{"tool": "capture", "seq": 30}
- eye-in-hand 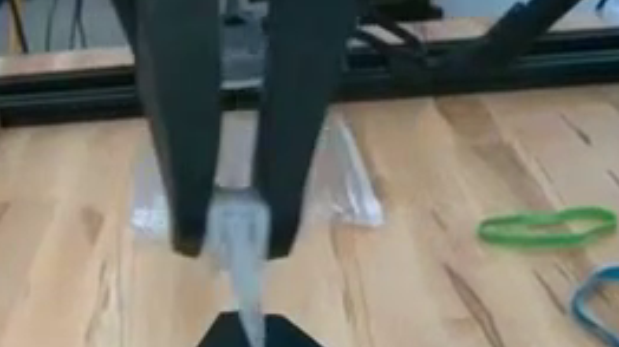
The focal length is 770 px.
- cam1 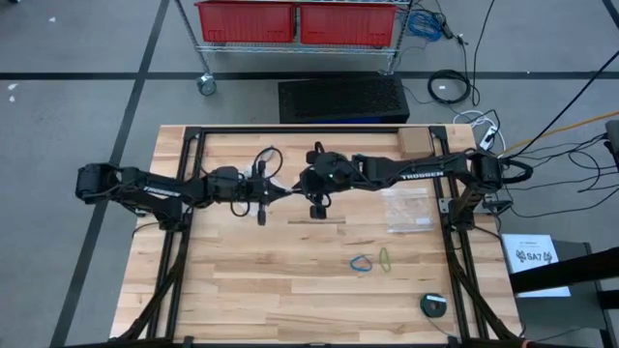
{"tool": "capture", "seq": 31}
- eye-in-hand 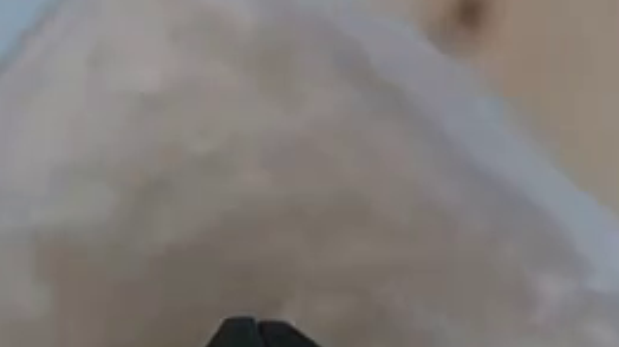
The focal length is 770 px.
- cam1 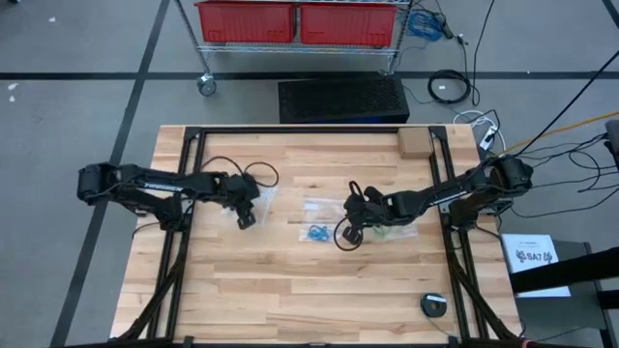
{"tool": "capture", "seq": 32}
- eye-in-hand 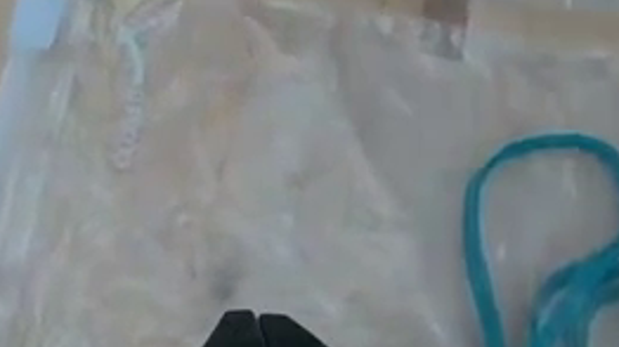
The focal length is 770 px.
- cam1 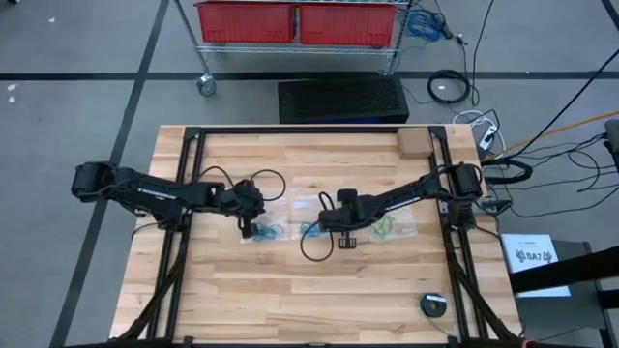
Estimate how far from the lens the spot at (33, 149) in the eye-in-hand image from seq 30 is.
57 cm
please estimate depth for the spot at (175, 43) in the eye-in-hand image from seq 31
11 cm
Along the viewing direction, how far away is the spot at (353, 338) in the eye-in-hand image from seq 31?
12 cm
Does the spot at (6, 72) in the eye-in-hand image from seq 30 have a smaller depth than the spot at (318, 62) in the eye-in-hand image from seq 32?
no
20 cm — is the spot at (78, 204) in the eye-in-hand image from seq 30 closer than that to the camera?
no
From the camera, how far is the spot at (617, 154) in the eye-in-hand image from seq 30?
54 cm
